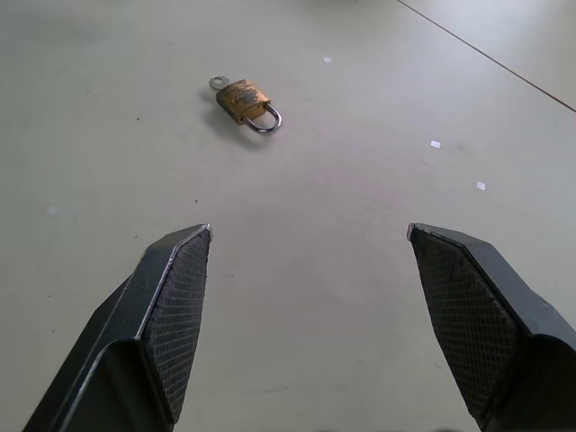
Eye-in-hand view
What distance is the spot at (461, 371) from the camera at? Report lengths in centimeters. Round it. Answer in JSON.
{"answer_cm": 7}

Quick one: depth of the spot at (403, 159)? Report lengths in centimeters. Round it. Answer in JSON.
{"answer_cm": 20}

distance the spot at (266, 78) and the spot at (502, 363)
Report lengths in centimeters. Round it. Answer in JSON.
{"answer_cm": 20}

For this image, is the spot at (485, 53) less than 40 centimetres away from the camera? Answer in JSON.
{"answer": true}

In this image, which is closer: the spot at (197, 181) or the spot at (266, 78)? Answer in JSON.
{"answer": "spot at (197, 181)"}

distance camera the spot at (502, 363)
Report lengths in centimeters. Round it. Answer in JSON.
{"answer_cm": 6}

